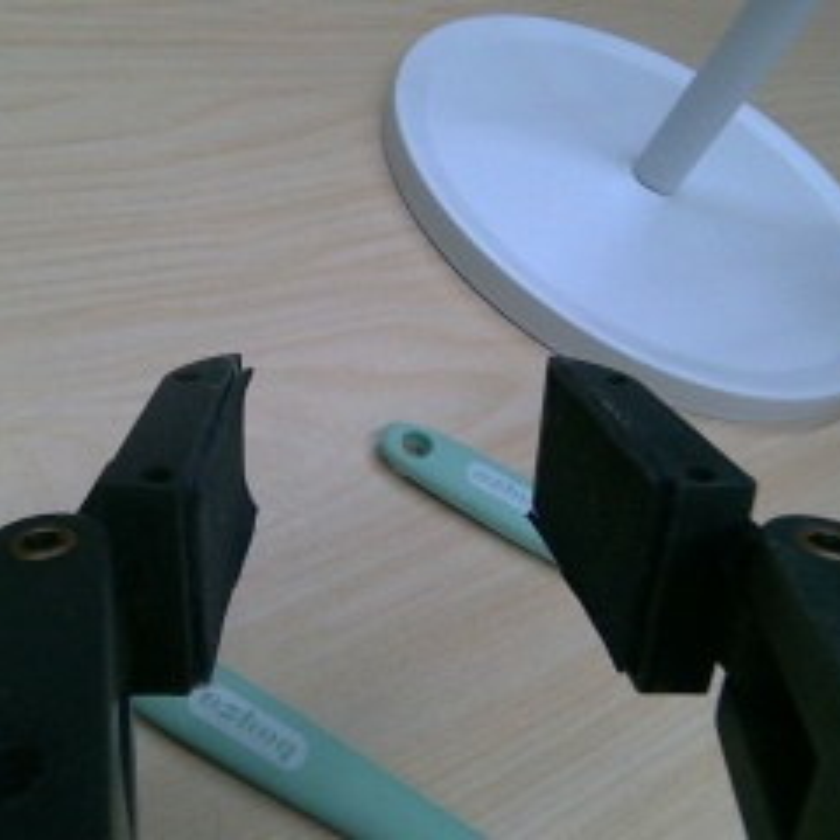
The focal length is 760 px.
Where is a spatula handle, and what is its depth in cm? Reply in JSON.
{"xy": [470, 491], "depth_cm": 18.6}
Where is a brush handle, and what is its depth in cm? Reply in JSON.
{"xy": [306, 761], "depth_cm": 14.1}
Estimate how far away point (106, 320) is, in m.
0.19
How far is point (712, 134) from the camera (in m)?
0.27
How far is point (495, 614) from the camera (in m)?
0.18
